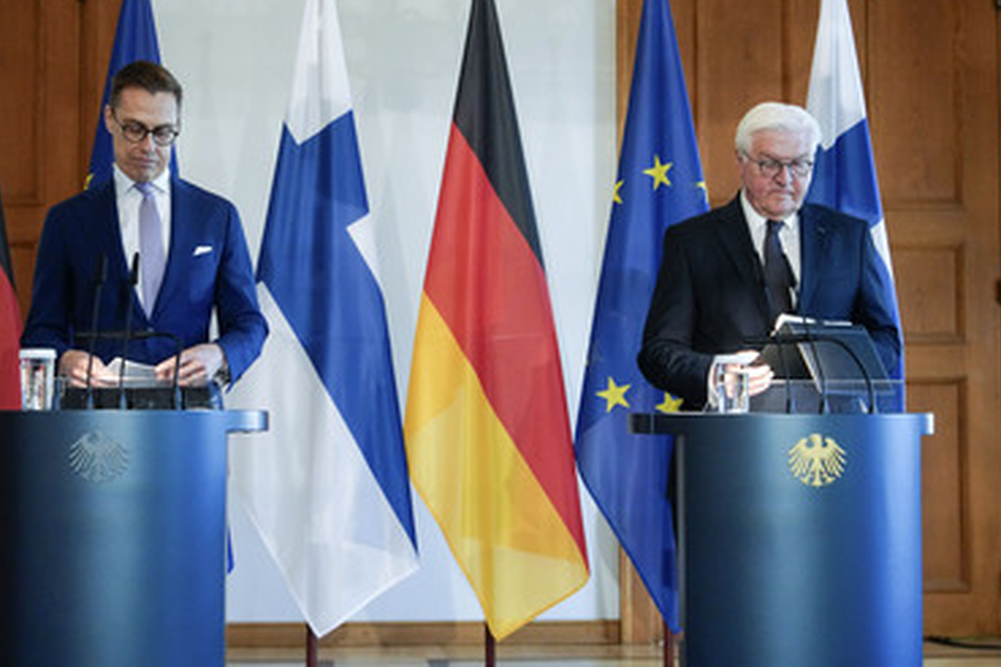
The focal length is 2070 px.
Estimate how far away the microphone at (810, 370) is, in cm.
407.5
